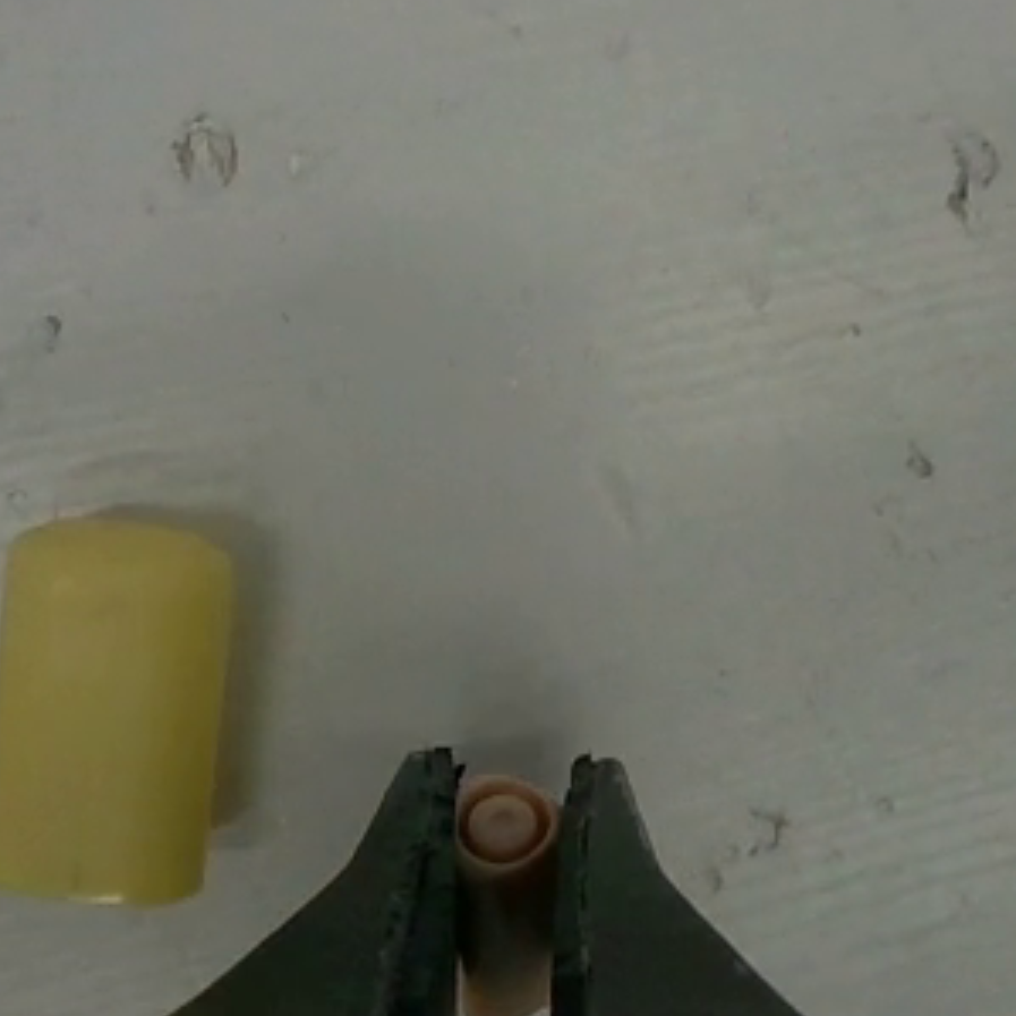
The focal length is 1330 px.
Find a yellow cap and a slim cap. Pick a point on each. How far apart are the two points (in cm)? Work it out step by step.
Yellow cap: pixel (113, 708), depth ≈ 13.8 cm
Slim cap: pixel (504, 830), depth ≈ 12.6 cm
Gap across the image ≈ 4.3 cm
Depth gap = 13.8 - 12.6 = 1.2 cm
Distance = √(gap across the image² + depth gap²) = √(4.3² + 1.2²) = 4.5 cm
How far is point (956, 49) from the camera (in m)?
0.158
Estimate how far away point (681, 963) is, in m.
0.088
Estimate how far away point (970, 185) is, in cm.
16.0
